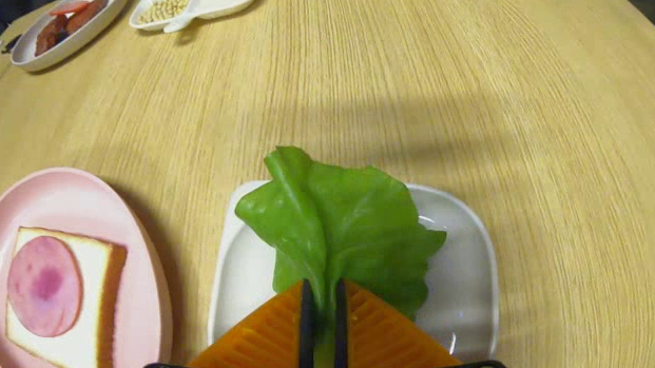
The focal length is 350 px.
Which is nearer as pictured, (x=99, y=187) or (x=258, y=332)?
(x=258, y=332)

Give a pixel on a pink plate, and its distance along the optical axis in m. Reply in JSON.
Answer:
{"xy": [64, 207], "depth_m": 0.200}

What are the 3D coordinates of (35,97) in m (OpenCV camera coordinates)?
(-0.342, -0.101, 0.283)

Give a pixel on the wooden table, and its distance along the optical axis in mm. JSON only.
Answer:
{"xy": [380, 71], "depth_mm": 240}

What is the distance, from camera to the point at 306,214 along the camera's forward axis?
5.99 inches

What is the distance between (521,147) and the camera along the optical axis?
197 millimetres

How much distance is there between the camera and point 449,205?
0.566 ft

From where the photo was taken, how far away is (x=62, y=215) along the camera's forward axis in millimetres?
197

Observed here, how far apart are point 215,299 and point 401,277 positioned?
9.4 cm

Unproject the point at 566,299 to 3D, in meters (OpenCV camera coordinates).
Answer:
(0.131, 0.079, 0.148)

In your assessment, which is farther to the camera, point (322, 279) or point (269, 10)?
point (269, 10)

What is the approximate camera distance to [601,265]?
0.498 feet

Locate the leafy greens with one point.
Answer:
(338,223)

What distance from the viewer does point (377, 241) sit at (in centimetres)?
15.5

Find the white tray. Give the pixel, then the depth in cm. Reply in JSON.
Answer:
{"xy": [464, 260], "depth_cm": 16.4}

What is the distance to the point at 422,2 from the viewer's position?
10.80 inches

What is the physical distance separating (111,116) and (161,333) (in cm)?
21.3

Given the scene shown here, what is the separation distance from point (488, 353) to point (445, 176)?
118 millimetres

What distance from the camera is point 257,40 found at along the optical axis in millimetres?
273

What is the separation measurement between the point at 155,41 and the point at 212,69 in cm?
10.1

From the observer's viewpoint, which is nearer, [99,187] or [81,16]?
[99,187]
